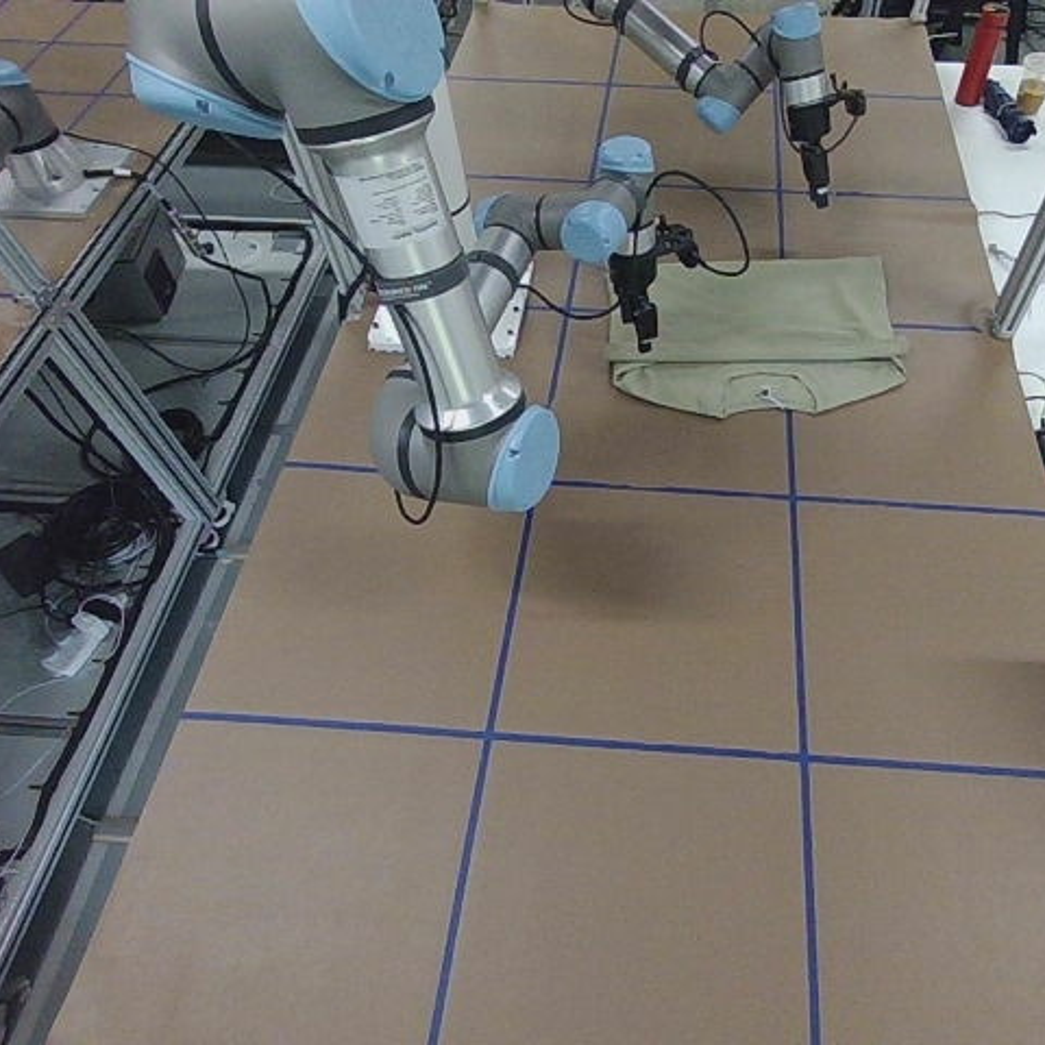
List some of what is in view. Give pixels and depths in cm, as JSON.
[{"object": "iced coffee cup", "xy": [1039, 72], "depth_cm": 201.8}, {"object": "folded dark blue umbrella", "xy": [998, 103], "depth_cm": 203.0}, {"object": "red cylindrical bottle", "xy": [987, 38], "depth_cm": 194.5}, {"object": "black box device", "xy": [146, 279], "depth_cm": 241.9}]
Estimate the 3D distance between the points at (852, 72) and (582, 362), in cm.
118.4
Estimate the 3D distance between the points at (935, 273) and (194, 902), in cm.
153.7
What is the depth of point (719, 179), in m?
1.72
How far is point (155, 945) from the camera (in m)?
0.89
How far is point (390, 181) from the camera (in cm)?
66.8
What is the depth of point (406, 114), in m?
0.64
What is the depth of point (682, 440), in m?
1.30
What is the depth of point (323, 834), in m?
0.95
